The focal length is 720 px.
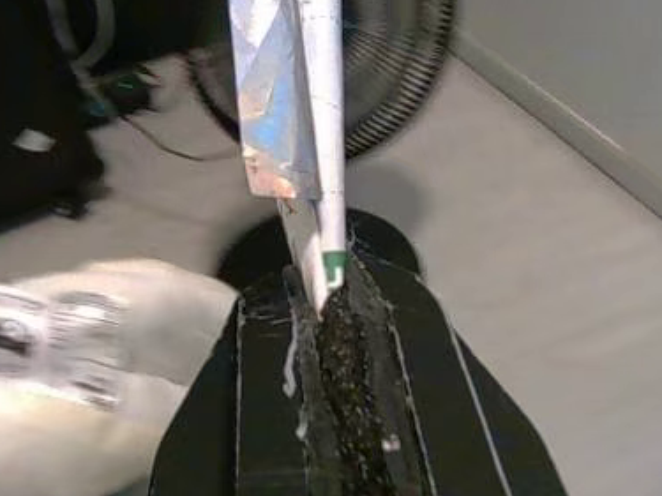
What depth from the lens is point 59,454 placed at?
44.7 cm

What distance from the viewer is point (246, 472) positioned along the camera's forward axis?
6.5 cm

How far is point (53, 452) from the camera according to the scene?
443 mm

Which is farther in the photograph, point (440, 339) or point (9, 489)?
point (9, 489)

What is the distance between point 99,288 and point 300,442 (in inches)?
18.95

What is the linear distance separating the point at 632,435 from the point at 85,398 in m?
0.723

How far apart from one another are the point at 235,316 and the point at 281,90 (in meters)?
0.029

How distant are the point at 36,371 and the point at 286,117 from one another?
1.336 feet

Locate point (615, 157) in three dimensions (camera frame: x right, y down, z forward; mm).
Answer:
(450, -144, 1189)

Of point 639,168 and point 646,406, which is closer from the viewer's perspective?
point 646,406

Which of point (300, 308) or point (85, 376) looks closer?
point (300, 308)

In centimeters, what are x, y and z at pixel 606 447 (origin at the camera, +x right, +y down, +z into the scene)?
(33.3, 24.3, 92.4)

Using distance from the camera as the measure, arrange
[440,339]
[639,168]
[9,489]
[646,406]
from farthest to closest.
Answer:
[639,168], [646,406], [9,489], [440,339]

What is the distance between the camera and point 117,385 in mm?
485

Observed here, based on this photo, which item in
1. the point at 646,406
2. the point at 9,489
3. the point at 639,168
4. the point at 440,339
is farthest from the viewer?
the point at 639,168

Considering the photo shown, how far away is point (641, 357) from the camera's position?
3.261ft

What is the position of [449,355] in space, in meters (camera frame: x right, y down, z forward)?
(0.012, 0.011, 0.075)

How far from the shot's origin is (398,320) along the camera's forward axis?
3.11 inches

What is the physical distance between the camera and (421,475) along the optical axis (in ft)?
0.212

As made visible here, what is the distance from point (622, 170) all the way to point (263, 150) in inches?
47.15

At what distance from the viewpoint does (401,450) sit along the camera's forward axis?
6.6 centimetres

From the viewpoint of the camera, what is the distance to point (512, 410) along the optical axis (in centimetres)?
7.1
